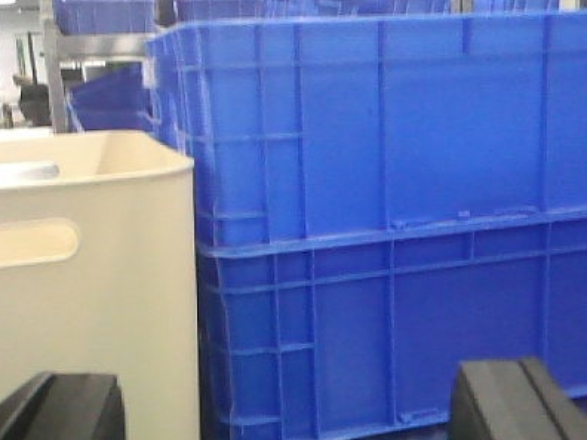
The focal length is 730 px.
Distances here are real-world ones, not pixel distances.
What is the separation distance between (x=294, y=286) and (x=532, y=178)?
21.1 cm

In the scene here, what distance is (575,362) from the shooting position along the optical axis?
0.63 meters

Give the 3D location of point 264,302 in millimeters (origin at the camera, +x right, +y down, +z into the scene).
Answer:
(-21, 61, 536)

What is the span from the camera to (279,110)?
0.52 metres

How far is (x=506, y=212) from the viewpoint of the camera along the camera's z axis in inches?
22.98

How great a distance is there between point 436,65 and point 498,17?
0.06 m

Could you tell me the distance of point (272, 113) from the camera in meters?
0.51

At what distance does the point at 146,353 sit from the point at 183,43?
0.702 ft

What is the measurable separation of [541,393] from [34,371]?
41.8cm

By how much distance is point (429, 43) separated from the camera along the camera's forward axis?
0.54 meters

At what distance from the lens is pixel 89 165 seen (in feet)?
2.53

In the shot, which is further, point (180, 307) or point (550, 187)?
point (550, 187)

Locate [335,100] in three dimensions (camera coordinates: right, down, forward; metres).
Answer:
(0.030, -0.086, 0.526)

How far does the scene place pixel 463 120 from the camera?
55.8 cm

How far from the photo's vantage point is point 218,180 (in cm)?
51.3

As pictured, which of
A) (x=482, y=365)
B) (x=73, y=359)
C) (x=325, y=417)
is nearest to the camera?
(x=482, y=365)

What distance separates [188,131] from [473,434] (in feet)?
1.49

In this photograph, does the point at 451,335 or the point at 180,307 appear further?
the point at 451,335

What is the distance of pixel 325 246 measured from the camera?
1.764ft

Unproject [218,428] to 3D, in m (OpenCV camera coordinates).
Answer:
(-0.058, 0.161, 0.562)

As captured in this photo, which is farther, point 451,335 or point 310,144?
point 451,335

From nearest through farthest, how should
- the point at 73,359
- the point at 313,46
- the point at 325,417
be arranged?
the point at 73,359 → the point at 313,46 → the point at 325,417

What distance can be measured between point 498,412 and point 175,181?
394 mm
